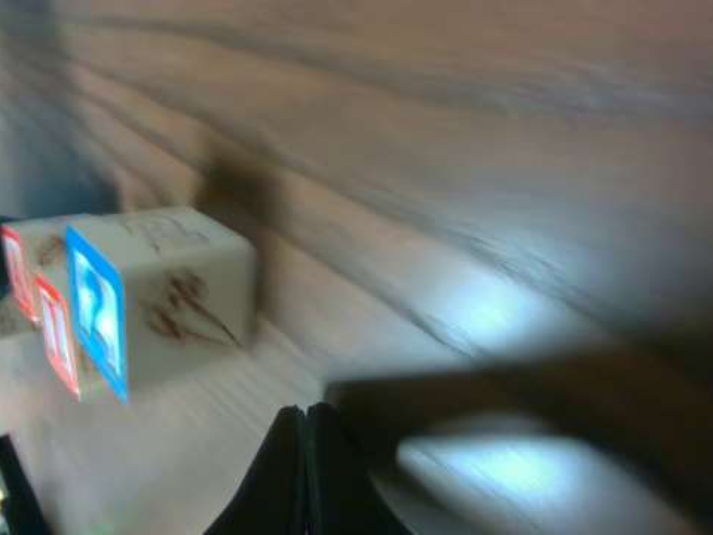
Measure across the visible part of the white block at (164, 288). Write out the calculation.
Actual size ≈ 3.7 cm
Edges: (154, 210), (176, 374)
Size in pixels = sqrt((176 - 154)^2 + (374 - 210)^2) = 165 px
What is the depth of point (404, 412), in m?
0.078
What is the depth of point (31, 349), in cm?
33.8
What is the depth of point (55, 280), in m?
0.132
